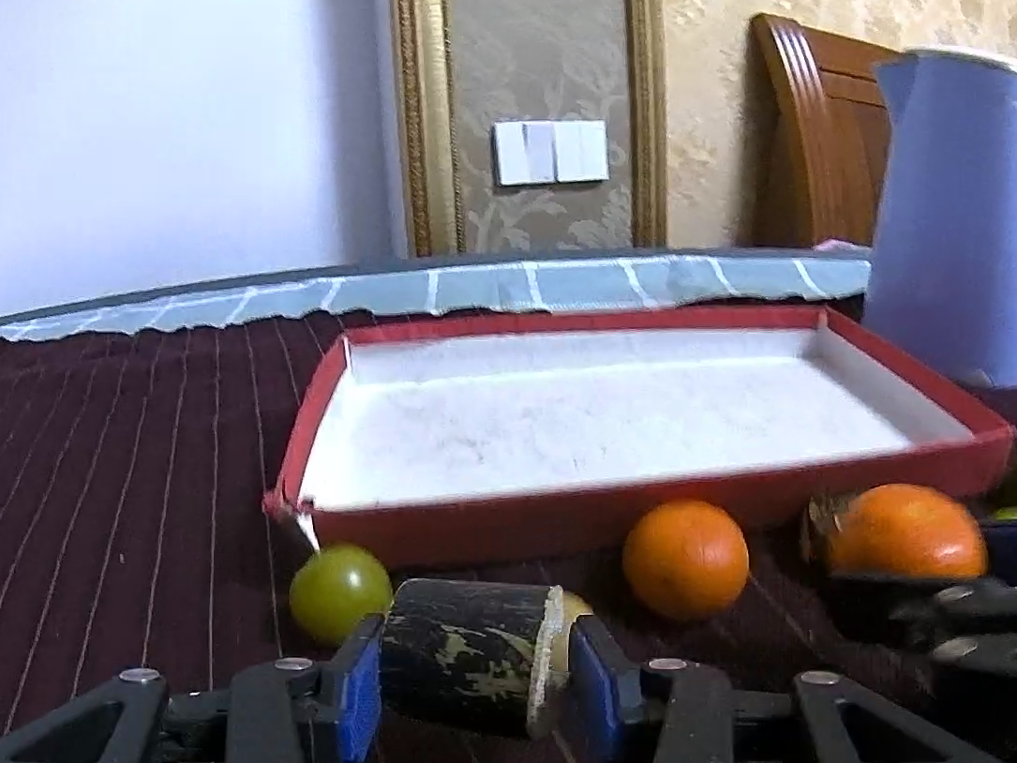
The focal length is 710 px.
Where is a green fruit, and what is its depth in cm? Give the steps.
Location: (339, 591)
Edges: (294, 623), (378, 561)
Size in pixels = sqrt((378 - 294)^2 + (623 - 561)^2) = 104 px
Actual size: about 3.4 cm
Depth = focal length * actual size / size in pixels = 710 * 3.4 / 104 = 23.2 cm
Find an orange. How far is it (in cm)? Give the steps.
Location: (686, 559)
Edges: (686, 501), (686, 621)
Size in pixels = 621 - 501 = 120 px
Actual size: about 4.0 cm
Depth = focal length * actual size / size in pixels = 710 * 4.0 / 120 = 23.7 cm
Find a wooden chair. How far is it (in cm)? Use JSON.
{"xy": [806, 140], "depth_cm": 98.1}
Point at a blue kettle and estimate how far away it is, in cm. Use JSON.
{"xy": [975, 215], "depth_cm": 35.6}
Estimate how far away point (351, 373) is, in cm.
39.5
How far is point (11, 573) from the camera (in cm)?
26.1
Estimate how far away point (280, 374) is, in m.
0.438
